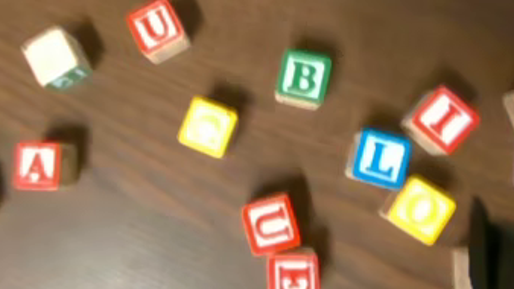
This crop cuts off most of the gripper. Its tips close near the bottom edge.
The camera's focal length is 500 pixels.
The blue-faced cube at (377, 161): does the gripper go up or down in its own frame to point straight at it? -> down
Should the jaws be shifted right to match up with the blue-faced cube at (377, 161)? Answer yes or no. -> yes
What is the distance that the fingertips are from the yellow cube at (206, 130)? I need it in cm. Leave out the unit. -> 21.8
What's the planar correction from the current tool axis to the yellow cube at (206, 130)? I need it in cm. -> left 0.4, then down 7.6
